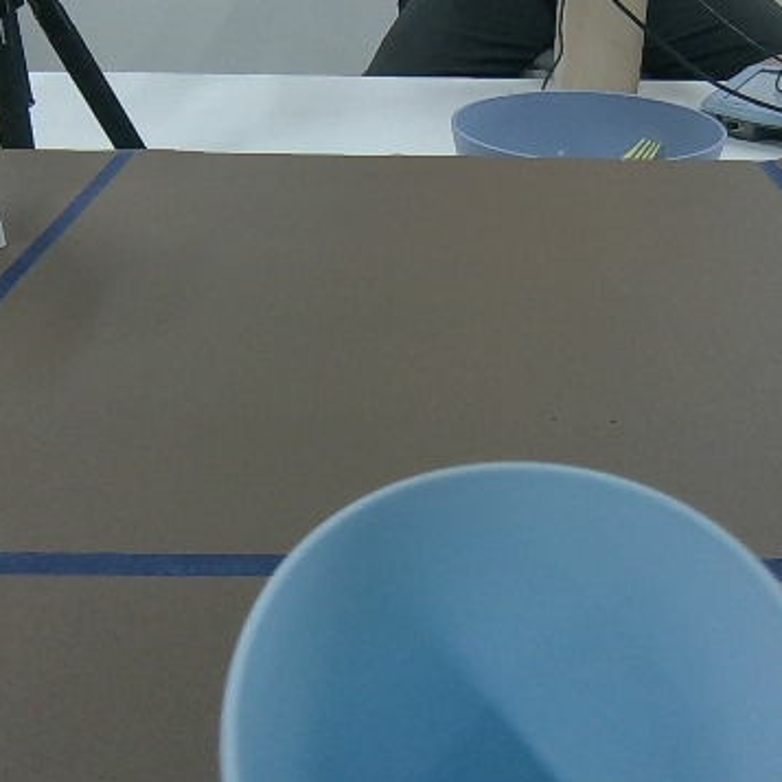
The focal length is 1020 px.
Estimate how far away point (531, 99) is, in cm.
80.3
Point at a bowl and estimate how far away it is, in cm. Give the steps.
Position in the image: (544, 123)
Opposite edges: (452, 122), (723, 127)
Size in pixels = sqrt((723 - 452)**2 + (127 - 122)**2) = 271 px
Real size ~ 19.7 cm
Distance from the camera = focal length * real size / size in pixels = 1020 * 19.7 / 271 = 74.1 cm
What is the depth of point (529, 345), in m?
0.417
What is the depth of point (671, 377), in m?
0.395
